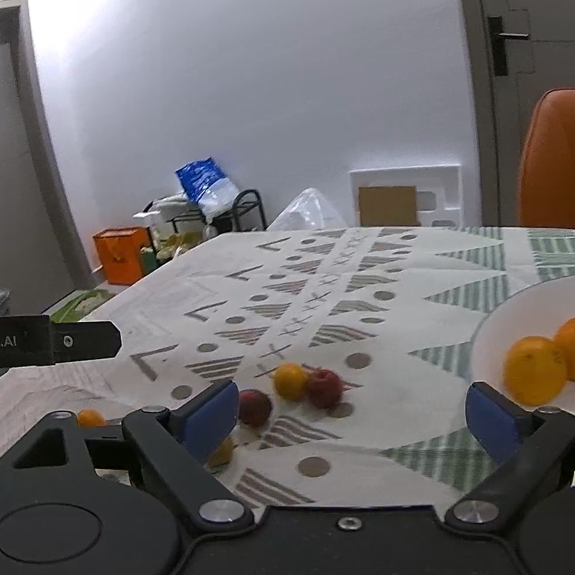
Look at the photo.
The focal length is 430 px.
For the dark red stemmed fruit at column 326, row 387, the width is 2.3 cm.
By my estimate, the small orange at column 84, row 413 is 26.0 cm from the camera.
